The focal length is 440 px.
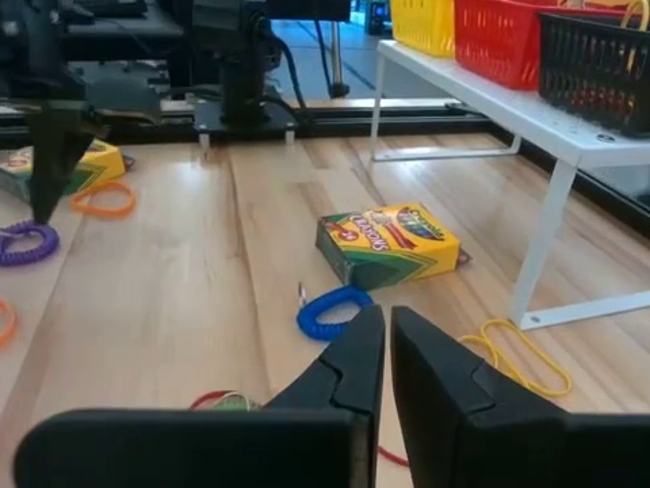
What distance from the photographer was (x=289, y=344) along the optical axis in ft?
0.94

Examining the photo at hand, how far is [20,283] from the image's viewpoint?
0.33m

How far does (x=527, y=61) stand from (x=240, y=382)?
0.955 feet

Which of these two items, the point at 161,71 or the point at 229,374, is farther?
the point at 161,71

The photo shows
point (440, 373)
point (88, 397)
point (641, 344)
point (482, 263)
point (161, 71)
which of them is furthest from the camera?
point (161, 71)

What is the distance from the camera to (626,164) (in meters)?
0.23

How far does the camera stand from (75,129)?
0.30 meters

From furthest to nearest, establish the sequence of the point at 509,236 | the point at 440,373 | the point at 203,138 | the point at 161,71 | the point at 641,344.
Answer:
the point at 161,71 → the point at 203,138 → the point at 509,236 → the point at 641,344 → the point at 440,373

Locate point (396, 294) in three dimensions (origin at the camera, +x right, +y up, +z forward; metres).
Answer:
(0.055, -0.039, 0.331)

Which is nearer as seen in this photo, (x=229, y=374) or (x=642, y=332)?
(x=229, y=374)

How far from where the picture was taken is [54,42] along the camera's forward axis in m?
0.30

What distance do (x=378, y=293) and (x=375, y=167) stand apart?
0.24 meters

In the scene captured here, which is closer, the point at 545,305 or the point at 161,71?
the point at 545,305

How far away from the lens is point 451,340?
0.269 feet

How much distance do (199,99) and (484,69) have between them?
42.7 centimetres

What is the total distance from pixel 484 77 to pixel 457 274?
0.16 metres

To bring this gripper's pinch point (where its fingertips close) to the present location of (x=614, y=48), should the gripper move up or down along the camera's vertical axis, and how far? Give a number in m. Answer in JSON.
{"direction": "up", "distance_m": 0.125}

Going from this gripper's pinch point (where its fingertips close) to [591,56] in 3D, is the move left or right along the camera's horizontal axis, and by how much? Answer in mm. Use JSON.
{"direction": "right", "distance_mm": 136}

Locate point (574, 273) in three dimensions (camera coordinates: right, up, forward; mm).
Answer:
(216, -25, 364)

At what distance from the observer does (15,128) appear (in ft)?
1.74

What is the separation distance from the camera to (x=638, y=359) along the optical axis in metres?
0.28

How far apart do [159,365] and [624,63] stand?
312 millimetres

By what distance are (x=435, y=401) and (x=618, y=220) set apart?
48.4 centimetres

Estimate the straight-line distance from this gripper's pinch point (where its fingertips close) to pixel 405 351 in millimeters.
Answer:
25

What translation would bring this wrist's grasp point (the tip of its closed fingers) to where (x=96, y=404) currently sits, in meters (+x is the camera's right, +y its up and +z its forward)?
(-0.141, -0.068, 0.137)

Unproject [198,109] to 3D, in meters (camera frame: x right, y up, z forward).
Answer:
(-0.168, 0.179, 0.596)

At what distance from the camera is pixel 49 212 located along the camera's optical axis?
1.039 ft
